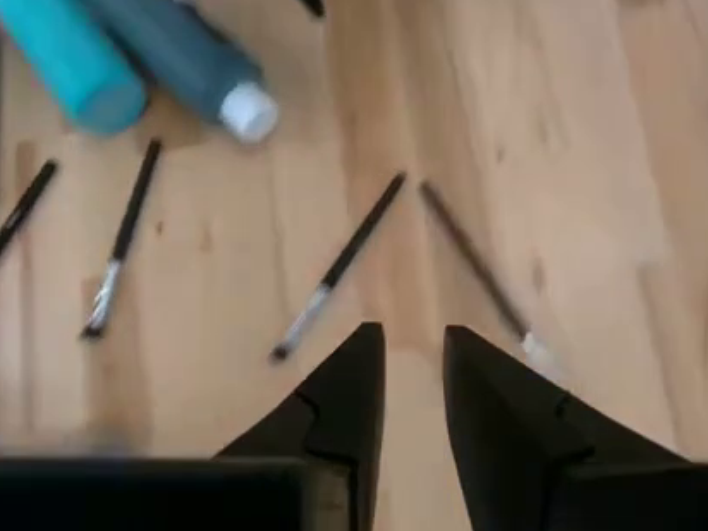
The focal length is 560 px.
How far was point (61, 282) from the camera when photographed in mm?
361

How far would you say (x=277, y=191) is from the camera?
13.61 inches

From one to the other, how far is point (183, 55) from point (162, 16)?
2.9 centimetres

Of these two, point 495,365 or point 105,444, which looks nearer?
point 495,365

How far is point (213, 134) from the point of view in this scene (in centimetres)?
35.7

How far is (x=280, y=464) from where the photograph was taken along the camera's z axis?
3.6cm

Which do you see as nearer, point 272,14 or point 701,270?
point 701,270

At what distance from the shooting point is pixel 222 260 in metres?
0.346

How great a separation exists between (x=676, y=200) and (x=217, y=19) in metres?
0.306

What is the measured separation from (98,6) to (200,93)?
0.095 meters

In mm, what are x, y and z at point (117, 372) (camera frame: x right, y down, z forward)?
(-146, 66, 347)

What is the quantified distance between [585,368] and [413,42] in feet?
0.718

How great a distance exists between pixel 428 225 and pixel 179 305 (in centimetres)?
16.0

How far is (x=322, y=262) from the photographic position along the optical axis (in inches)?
13.22

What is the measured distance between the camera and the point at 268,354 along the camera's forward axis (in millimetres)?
334

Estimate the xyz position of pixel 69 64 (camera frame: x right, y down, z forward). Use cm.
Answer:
(-16.8, -11.9, 32.7)

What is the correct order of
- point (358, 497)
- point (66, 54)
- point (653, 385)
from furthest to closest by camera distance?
1. point (66, 54)
2. point (653, 385)
3. point (358, 497)

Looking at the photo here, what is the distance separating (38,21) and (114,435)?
0.840ft

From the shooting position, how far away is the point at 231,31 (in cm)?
36.5

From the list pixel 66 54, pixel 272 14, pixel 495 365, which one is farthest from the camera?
pixel 272 14

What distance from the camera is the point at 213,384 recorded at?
0.337m

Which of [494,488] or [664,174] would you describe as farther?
[664,174]

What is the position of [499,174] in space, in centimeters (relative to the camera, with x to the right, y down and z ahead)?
(8.5, -5.4, 32.5)
